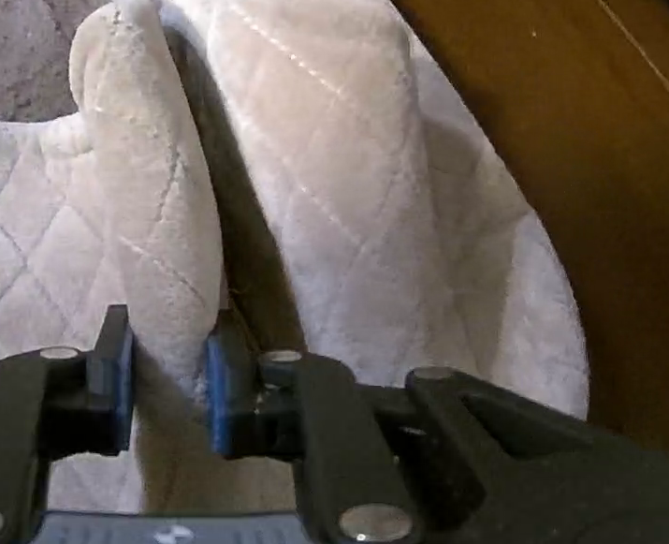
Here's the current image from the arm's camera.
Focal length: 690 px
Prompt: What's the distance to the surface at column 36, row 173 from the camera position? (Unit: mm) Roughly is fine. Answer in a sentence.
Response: From where the picture was taken, the surface at column 36, row 173 is about 176 mm away.

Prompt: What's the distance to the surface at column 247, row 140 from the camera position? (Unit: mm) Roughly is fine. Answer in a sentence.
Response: From where the picture was taken, the surface at column 247, row 140 is about 162 mm away.

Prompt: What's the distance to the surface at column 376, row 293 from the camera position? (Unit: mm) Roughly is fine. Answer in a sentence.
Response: From where the picture was taken, the surface at column 376, row 293 is about 150 mm away.

